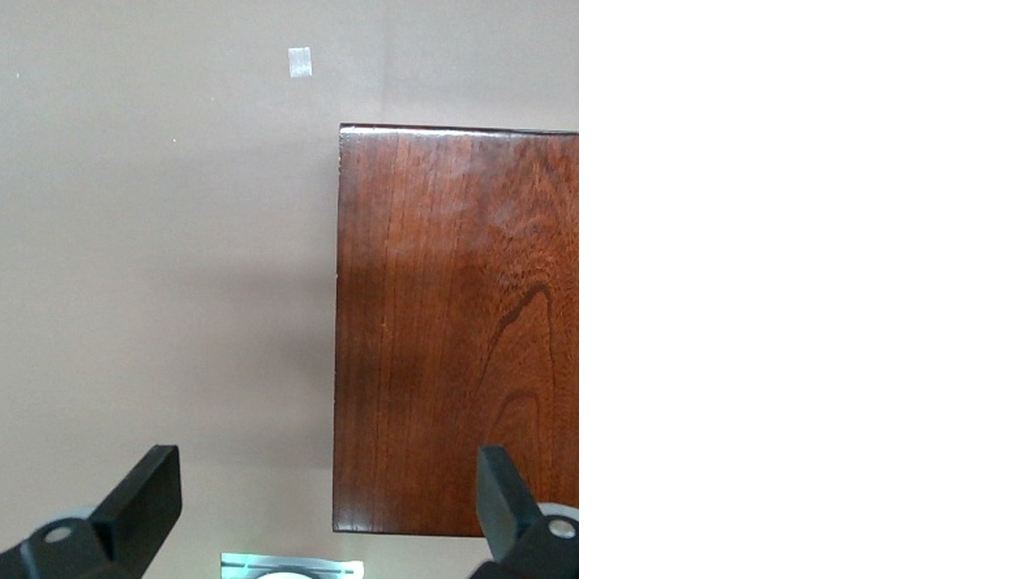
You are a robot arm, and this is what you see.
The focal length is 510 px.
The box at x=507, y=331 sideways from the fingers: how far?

Right 12.4 cm

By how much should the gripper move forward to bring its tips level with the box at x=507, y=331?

~23.1 cm

